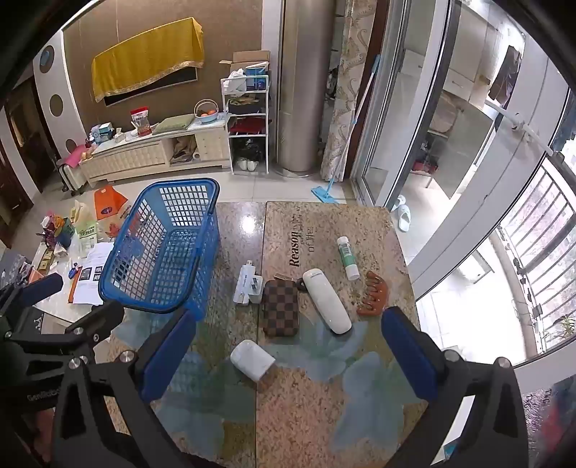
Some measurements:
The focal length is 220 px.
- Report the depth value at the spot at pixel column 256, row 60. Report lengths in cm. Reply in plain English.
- The estimated depth of the spot at pixel column 256, row 60 from the camera is 115.0 cm.
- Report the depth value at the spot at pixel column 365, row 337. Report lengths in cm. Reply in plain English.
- The estimated depth of the spot at pixel column 365, row 337 from the camera is 35.5 cm.
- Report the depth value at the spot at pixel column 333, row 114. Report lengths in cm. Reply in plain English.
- The estimated depth of the spot at pixel column 333, row 114 from the camera is 132.6 cm.
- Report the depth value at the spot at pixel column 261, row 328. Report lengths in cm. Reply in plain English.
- The estimated depth of the spot at pixel column 261, row 328 from the camera is 36.1 cm.
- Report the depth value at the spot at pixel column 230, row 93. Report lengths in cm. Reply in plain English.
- The estimated depth of the spot at pixel column 230, row 93 from the camera is 121.5 cm.
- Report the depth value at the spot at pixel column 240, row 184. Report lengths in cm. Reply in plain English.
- The estimated depth of the spot at pixel column 240, row 184 from the camera is 171.2 cm.
